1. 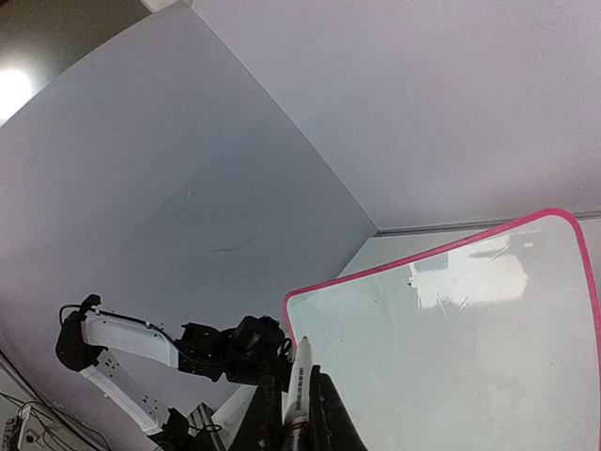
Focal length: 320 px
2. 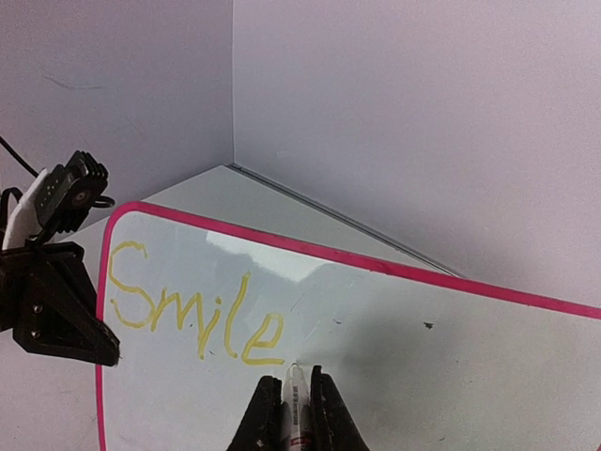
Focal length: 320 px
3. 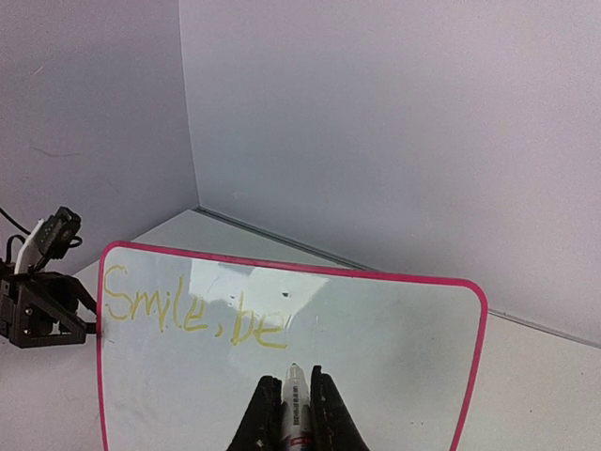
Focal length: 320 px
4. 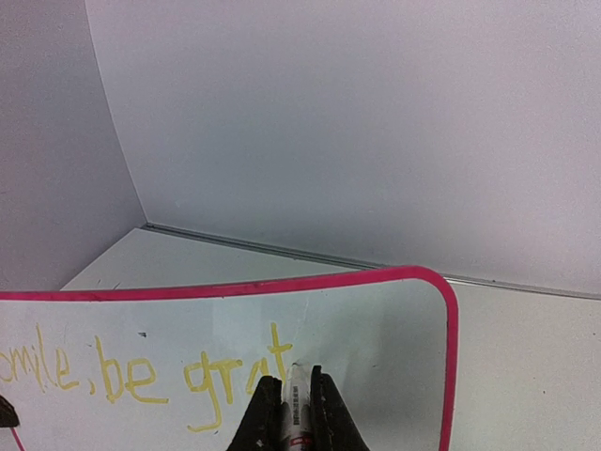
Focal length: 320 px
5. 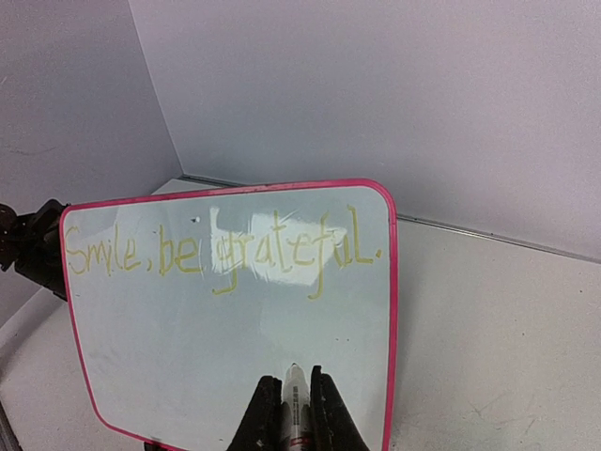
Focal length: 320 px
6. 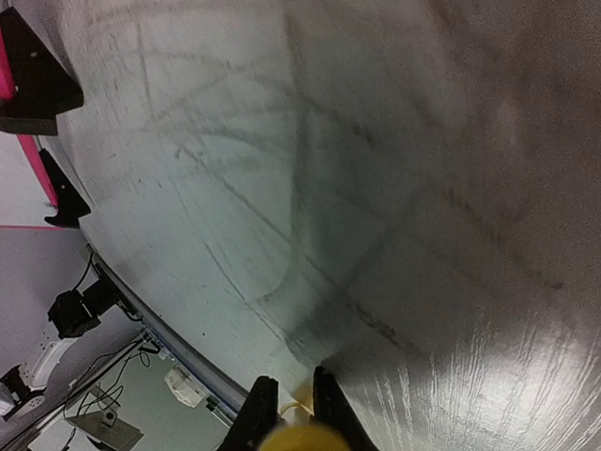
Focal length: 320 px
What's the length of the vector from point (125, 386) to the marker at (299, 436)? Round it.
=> The distance from point (125, 386) to the marker at (299, 436) is 1.04 metres.
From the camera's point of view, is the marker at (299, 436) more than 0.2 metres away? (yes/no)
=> no
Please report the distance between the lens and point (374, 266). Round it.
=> By my estimate, point (374, 266) is 0.05 metres from the camera.
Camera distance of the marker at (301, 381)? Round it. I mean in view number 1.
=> The estimated depth of the marker at (301, 381) from the camera is 0.08 metres.
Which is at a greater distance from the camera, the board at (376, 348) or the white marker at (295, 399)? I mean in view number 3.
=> Out of the board at (376, 348) and the white marker at (295, 399), the one further from the camera is the board.
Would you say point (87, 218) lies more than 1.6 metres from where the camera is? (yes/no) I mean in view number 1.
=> no
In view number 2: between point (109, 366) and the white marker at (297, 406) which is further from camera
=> Ranking point (109, 366) and the white marker at (297, 406) by depth, the farther comes out as point (109, 366).
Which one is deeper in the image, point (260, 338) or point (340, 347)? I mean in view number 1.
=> Of point (340, 347) and point (260, 338), the more remote from the camera is point (260, 338).
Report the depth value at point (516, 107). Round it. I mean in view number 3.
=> The range from the camera to point (516, 107) is 0.39 metres.
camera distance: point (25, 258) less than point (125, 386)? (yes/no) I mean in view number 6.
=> yes
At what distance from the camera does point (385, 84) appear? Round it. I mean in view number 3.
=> The distance between the lens and point (385, 84) is 0.50 metres.
